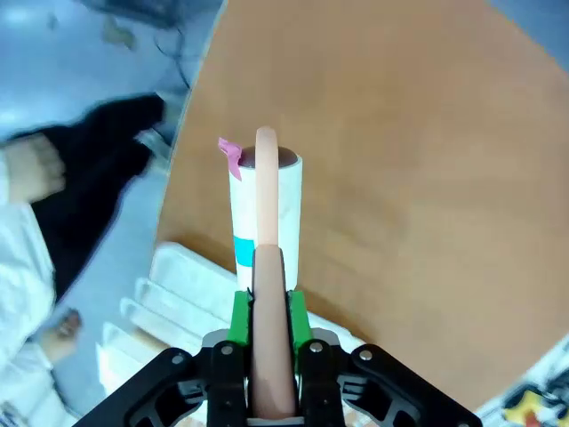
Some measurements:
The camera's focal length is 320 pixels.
Q1. Ranking the surface at <144, 70> and the roll at <244, 206> by distance from the camera, which comes out farther?
A1. The surface at <144, 70>.

Q2. What's the distance from my viewpoint to the handle at <268, 294>? A rough figure will do.
A2. 130 mm.

Q3. If I'm looking through this camera, how far away is the surface at <220, 92>? A rough figure will do.
A3. 297 mm.

Q4. Taking 140 mm as the threshold, is the surface at <560, 224> beyond it from the camera?
A4. Yes.

Q5. checking depth order, the surface at <155, 269> or the surface at <129, 412> nearer the camera?
A5. The surface at <129, 412>.

